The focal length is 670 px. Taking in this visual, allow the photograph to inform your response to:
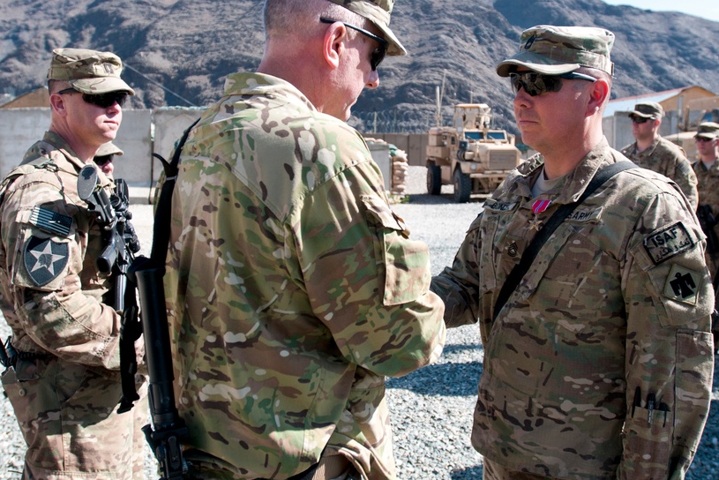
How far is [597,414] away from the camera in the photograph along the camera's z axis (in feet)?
6.24

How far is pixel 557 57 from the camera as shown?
2.01 metres

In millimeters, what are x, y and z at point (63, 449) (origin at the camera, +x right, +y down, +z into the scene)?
(-998, 706, 2336)

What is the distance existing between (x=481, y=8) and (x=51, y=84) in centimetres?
7620

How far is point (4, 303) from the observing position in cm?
253

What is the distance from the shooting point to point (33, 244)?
2.27 metres

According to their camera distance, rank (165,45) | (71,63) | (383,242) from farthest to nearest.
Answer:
(165,45), (71,63), (383,242)

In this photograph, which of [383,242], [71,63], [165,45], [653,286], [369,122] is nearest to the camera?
[383,242]

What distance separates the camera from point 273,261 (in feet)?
4.53

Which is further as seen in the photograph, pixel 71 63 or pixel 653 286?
pixel 71 63

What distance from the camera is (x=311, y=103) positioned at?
155 centimetres

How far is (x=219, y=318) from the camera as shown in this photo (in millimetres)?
1422

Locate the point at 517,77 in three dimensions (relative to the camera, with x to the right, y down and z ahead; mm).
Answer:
(496, -511, 2080)

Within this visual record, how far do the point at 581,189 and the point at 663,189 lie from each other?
22 cm

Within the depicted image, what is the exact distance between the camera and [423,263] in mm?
1432

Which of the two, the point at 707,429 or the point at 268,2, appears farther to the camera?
the point at 707,429

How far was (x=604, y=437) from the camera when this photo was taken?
1901 mm

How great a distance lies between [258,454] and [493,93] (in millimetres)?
59677

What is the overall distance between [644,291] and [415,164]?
34.6 m

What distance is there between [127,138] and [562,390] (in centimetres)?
1676

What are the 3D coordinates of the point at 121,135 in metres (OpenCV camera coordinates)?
(-6.02, -2.65, 17.19)

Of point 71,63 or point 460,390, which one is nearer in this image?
point 71,63

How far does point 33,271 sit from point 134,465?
3.00 ft
